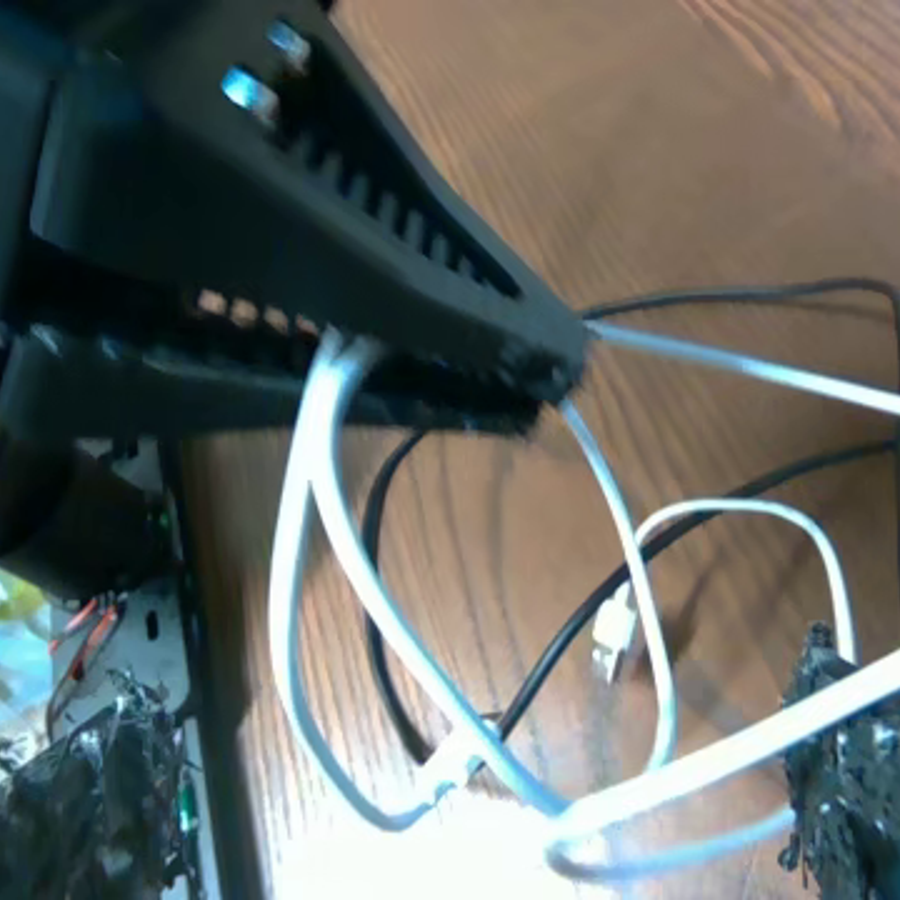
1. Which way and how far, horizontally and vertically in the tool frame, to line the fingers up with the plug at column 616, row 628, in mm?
right by 60mm / down by 121mm
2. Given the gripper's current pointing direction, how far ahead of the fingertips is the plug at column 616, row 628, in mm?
about 182mm
